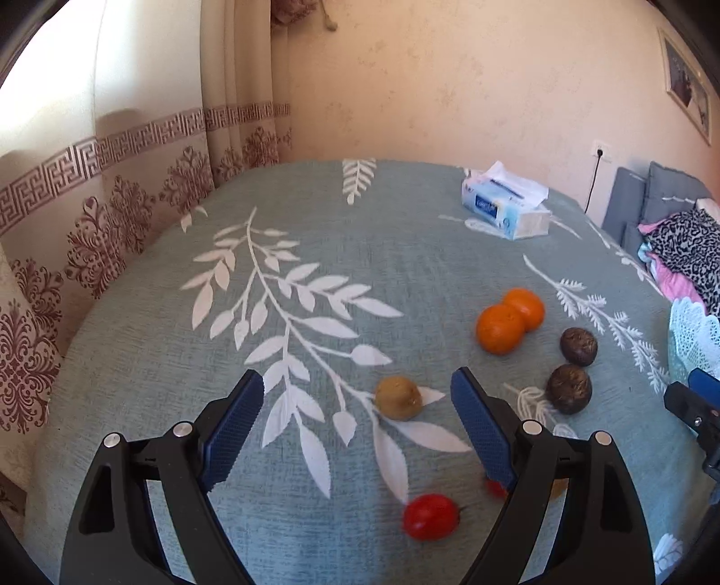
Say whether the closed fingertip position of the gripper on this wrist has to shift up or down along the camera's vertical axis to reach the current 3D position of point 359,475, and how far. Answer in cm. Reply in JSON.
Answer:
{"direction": "down", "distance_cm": 6.4}

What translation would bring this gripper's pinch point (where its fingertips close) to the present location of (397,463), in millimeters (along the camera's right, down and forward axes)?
(23, 60, 6)

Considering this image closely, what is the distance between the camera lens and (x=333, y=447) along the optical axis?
14.4 cm

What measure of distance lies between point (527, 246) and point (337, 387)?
0.31 m

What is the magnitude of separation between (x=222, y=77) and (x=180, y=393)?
585 millimetres

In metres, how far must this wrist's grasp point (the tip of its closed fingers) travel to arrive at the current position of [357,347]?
0.07

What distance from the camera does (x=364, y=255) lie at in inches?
11.38

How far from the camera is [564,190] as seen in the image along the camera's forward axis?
1.03 metres

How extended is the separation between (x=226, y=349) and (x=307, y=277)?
104mm

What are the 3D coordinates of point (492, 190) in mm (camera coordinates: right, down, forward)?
(199, -157, 352)

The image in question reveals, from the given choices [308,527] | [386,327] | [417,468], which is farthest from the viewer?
[386,327]

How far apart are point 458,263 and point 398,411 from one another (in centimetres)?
18.8

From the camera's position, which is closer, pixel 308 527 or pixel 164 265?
pixel 308 527

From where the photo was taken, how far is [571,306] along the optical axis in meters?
0.23

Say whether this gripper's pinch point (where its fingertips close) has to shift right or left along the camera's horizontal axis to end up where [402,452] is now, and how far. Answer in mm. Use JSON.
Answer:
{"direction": "right", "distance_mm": 27}

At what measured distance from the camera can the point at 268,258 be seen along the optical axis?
0.921 ft

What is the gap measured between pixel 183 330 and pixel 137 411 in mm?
82

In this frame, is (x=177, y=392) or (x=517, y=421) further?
(x=177, y=392)

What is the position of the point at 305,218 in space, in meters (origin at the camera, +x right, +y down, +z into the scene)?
(-0.068, -0.104, 0.353)

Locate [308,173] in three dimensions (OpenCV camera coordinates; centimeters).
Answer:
(-8.7, -22.4, 46.4)

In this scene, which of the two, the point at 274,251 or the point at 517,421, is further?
the point at 274,251

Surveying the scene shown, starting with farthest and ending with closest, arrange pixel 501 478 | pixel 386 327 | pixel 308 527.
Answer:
pixel 386 327 → pixel 308 527 → pixel 501 478

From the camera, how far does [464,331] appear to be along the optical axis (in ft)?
0.70

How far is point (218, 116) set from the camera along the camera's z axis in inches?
16.82

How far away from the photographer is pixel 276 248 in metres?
0.29

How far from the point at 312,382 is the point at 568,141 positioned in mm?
1477

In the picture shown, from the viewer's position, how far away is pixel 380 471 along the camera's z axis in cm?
13.2
